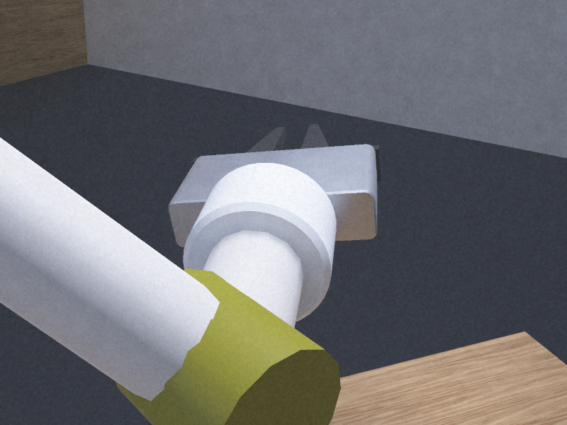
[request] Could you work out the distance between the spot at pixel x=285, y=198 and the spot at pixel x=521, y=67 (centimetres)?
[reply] 309.8
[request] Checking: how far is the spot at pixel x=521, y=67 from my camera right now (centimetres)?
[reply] 308.4
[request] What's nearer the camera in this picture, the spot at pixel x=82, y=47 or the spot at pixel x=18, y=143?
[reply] spot at pixel x=18, y=143
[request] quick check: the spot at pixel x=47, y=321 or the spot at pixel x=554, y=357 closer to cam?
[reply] spot at pixel x=47, y=321
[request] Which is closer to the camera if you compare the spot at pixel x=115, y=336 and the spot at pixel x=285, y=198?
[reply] spot at pixel x=115, y=336
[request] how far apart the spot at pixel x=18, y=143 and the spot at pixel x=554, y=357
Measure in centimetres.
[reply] 271.5
